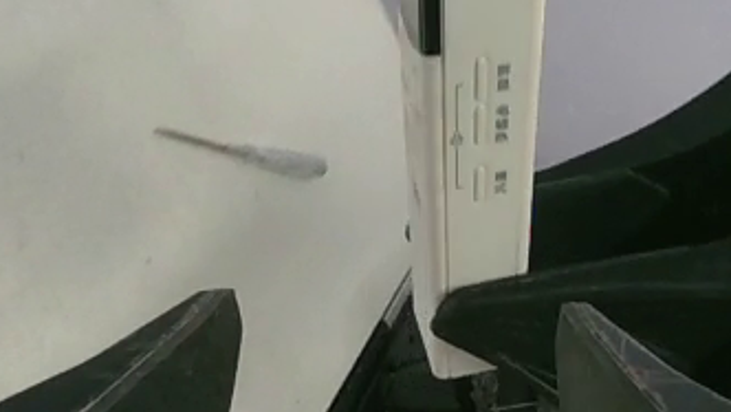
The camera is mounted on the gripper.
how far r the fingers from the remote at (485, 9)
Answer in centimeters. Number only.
6.0

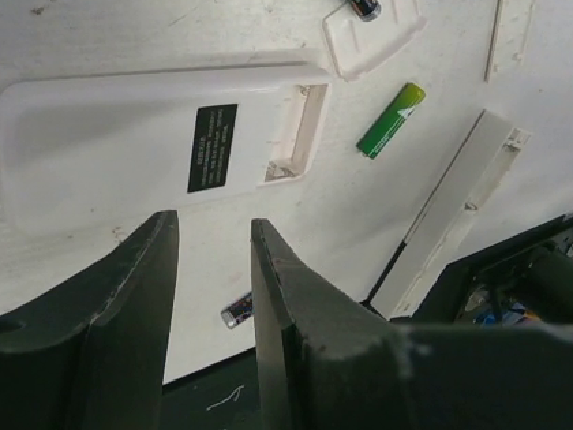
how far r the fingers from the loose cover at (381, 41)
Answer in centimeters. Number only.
14.0

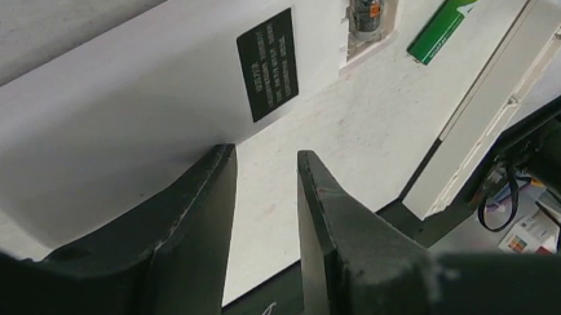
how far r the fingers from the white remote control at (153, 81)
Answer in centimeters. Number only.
4.8

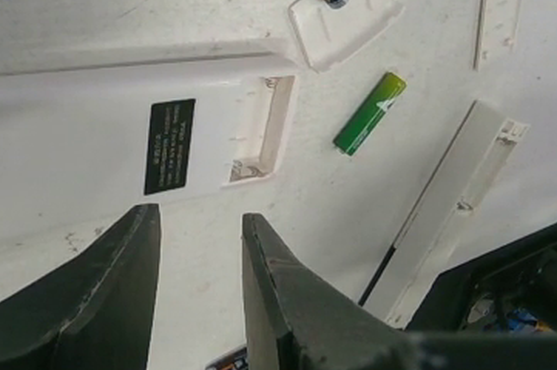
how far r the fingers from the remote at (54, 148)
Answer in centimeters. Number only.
6.5

